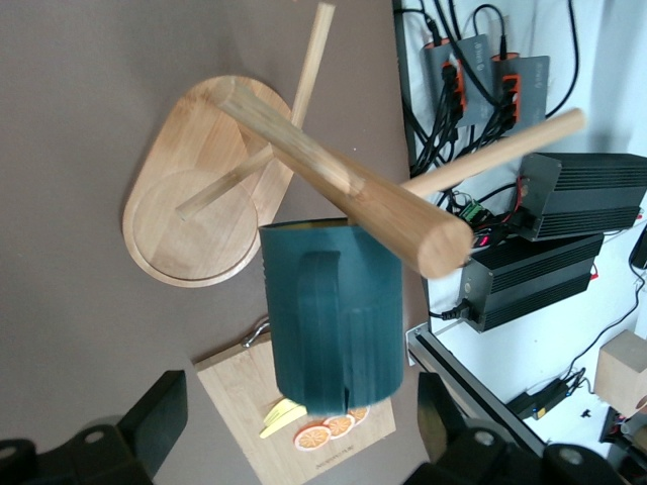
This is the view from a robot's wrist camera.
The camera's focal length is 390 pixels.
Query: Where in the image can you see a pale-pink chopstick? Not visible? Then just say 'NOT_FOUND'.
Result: NOT_FOUND
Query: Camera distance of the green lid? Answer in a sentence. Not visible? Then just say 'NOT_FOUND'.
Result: NOT_FOUND
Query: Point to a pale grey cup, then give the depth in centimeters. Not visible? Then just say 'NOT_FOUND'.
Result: NOT_FOUND
